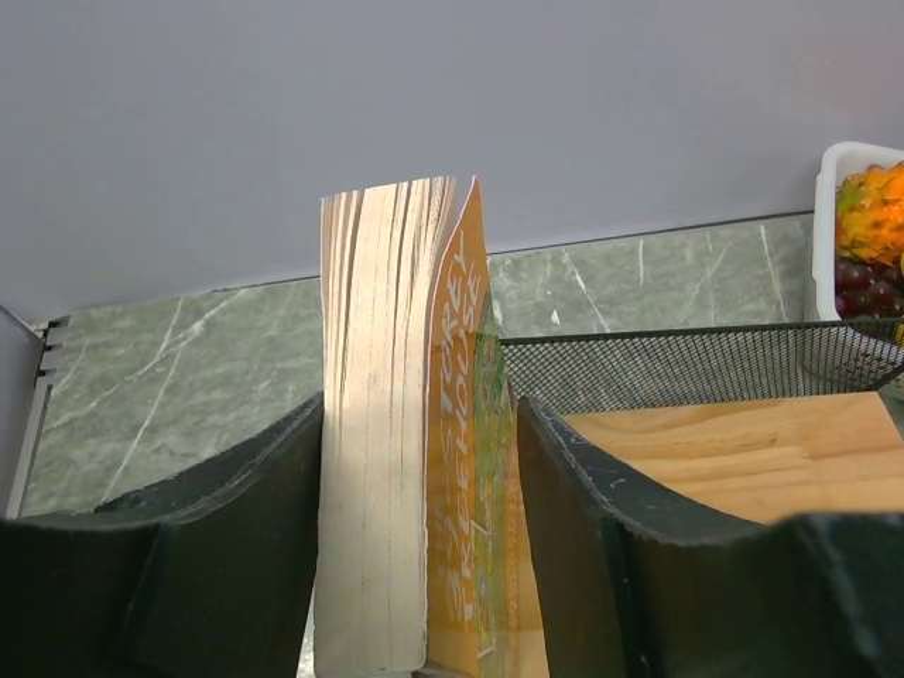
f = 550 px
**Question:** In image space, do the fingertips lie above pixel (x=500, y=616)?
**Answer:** Yes.

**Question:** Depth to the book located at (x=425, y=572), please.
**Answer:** Looks like 12 cm.

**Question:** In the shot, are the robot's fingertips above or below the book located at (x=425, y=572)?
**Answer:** In the shot, the robot's fingertips are above the book located at (x=425, y=572).

